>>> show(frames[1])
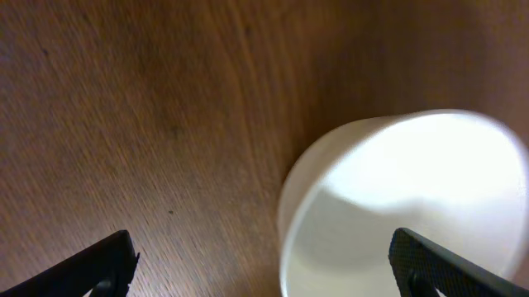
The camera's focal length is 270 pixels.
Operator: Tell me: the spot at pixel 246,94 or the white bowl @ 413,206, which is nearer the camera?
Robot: spot at pixel 246,94
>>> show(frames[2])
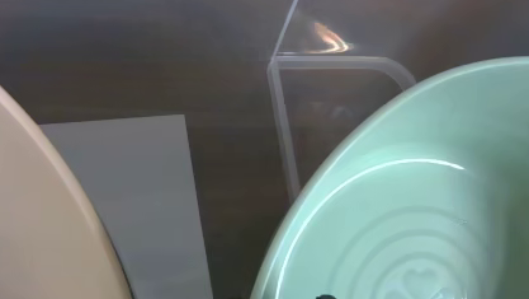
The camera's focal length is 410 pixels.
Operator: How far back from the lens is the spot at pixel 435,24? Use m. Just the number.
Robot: 0.230
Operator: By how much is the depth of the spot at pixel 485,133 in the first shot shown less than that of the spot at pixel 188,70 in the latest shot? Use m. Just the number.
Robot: 0.065
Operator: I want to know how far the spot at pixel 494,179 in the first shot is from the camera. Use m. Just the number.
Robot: 0.125
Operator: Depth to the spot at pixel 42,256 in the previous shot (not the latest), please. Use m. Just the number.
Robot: 0.126
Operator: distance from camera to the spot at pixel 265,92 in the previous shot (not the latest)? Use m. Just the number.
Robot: 0.129
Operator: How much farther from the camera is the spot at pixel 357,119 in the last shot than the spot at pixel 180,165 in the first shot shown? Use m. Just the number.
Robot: 0.068
